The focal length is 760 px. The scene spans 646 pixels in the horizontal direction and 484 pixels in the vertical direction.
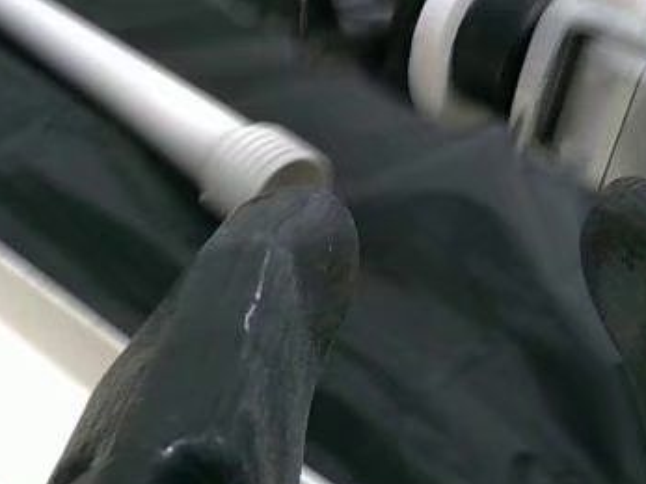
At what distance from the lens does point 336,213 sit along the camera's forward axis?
9.9cm

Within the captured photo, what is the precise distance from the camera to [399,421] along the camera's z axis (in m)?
0.295

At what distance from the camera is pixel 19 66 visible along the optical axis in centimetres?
48.4

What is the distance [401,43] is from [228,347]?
0.196 m

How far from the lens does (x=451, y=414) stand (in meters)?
0.302

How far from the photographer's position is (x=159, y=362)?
0.210ft

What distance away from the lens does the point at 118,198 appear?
38.6 centimetres

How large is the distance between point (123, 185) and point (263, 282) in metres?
0.341

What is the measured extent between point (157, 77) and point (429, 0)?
0.749 feet

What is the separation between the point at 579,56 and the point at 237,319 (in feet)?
0.594

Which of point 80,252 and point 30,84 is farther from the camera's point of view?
point 30,84

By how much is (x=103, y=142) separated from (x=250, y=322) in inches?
15.15

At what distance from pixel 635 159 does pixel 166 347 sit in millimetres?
181

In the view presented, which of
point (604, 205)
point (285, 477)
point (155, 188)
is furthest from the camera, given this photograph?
point (155, 188)

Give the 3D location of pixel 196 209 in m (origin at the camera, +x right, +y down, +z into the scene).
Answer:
(-0.063, -0.017, 0.391)

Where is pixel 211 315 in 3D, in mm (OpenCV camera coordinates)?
(-9, 6, 67)

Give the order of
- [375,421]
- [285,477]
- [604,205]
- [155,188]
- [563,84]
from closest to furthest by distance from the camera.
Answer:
[285,477] → [604,205] → [563,84] → [375,421] → [155,188]

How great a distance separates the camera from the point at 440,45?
0.233 m

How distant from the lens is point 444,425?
0.296m

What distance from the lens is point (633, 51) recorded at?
0.206 m

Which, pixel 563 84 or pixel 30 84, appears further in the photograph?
pixel 30 84

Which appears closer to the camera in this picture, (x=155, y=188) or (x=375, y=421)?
(x=375, y=421)

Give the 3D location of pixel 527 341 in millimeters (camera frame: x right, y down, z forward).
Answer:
(95, 46, 347)
